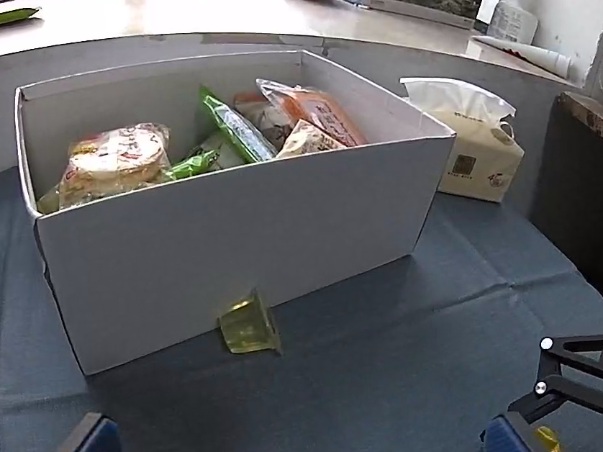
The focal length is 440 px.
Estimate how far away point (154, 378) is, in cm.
25.7
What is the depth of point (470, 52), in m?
0.578
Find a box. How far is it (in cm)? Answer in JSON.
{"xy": [242, 244], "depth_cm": 25.3}
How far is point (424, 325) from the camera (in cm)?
32.7
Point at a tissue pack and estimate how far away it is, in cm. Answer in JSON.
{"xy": [472, 150], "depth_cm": 43.8}
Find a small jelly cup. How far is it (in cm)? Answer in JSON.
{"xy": [251, 332], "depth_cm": 27.3}
